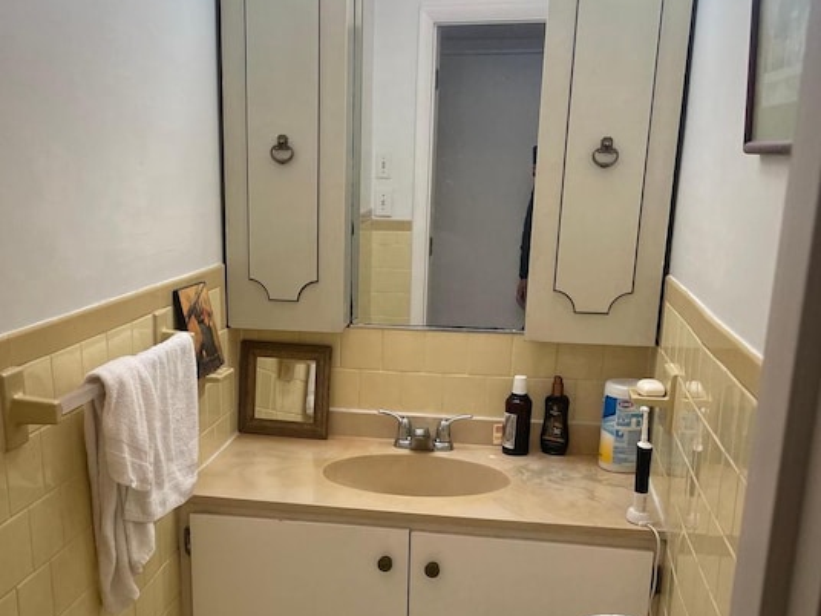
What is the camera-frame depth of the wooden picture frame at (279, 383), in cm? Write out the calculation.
Edges: (286, 341), (286, 437)
True size across the view ≈ 25.0 cm
Size in pixels = 437 - 341 = 96 px
Focal length ≈ 950 px
Depth = focal length * true size / size in pixels = 950 * 25.0 / 96 = 247.4 cm
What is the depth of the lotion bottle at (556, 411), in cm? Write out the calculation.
Edges: (555, 376), (554, 456)
True size across the view ≈ 19.8 cm
Size in pixels = sqrt((555 - 554)^2 + (456 - 376)^2) = 80 px
Depth = focal length * true size / size in pixels = 950 * 19.8 / 80 = 235.1 cm
